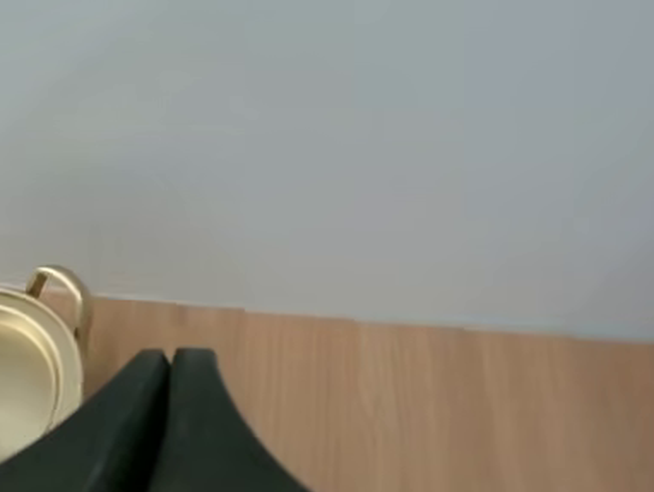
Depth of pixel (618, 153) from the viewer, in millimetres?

387 mm

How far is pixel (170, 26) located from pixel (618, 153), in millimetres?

258 mm

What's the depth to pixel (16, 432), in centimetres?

33.1 cm

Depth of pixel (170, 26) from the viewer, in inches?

13.4 in

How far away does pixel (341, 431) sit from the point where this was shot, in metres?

0.430 m

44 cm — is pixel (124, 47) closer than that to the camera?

yes

